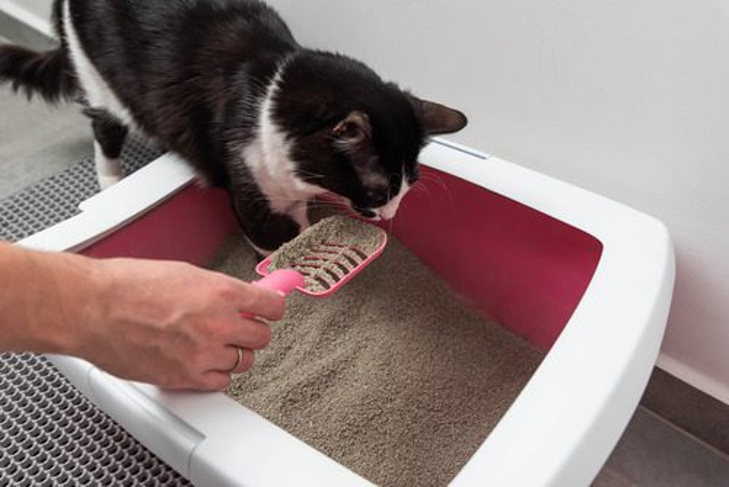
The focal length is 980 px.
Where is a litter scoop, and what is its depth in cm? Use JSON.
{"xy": [322, 257], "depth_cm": 74.8}
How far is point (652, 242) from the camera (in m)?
0.700
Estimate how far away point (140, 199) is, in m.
0.785
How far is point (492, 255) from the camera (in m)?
0.819
